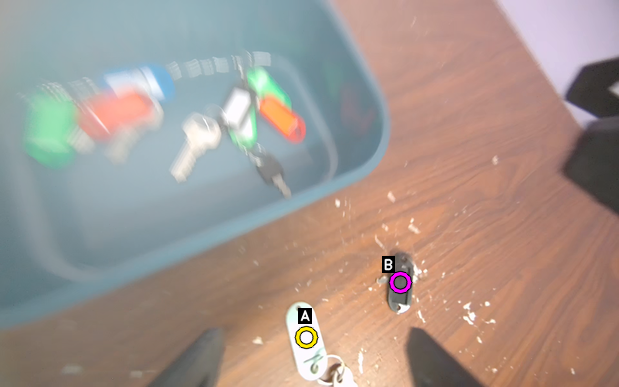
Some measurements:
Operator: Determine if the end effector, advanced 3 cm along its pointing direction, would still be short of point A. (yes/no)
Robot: yes
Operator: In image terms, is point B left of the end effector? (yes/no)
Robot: no
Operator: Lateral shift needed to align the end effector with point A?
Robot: 0.2 cm to the left
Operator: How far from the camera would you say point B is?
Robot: around 19.3 cm
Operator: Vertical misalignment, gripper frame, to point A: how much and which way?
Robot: 6.3 cm down
